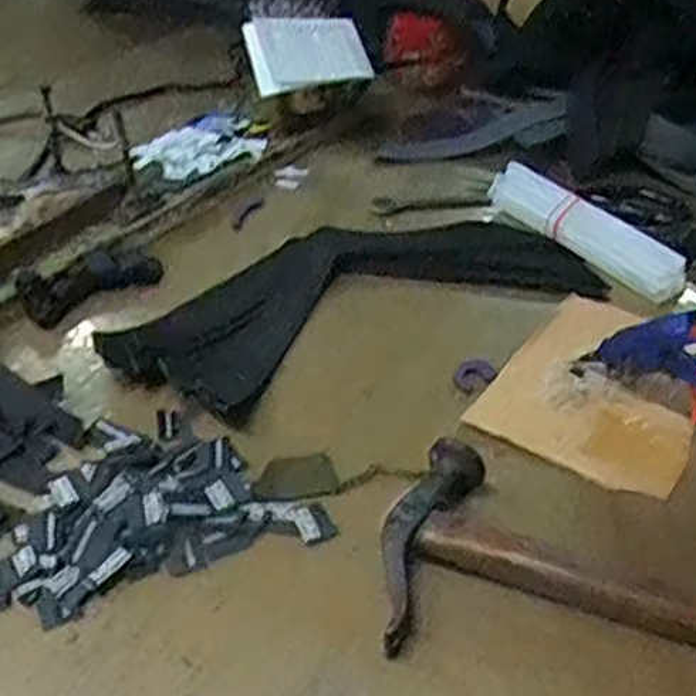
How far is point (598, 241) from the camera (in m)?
0.671
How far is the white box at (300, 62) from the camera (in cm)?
77.2
